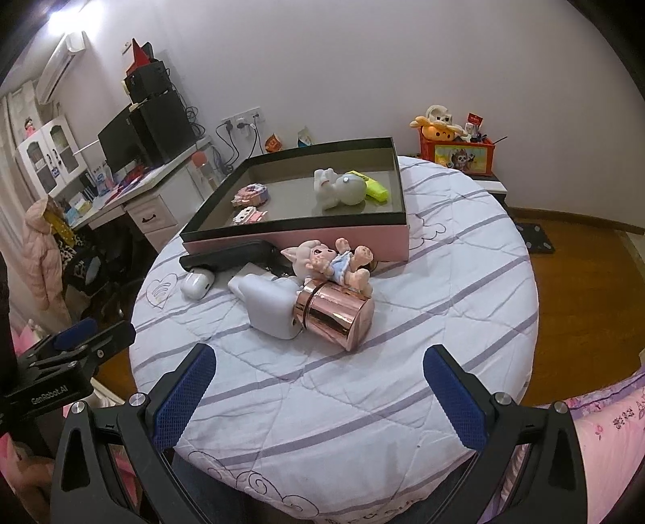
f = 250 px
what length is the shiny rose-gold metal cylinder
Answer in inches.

2.5 inches

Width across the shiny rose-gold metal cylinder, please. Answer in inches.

1.7 inches

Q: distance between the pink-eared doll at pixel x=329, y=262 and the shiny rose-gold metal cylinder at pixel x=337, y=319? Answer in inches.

2.0 inches

